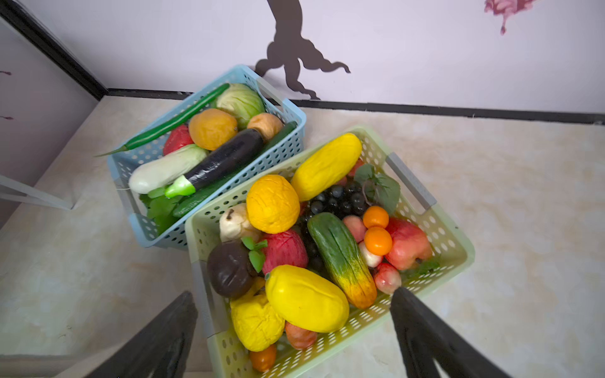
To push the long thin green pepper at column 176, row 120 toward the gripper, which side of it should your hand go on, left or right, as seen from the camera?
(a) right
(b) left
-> (b) left
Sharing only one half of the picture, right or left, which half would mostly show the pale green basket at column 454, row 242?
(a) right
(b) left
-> (a) right
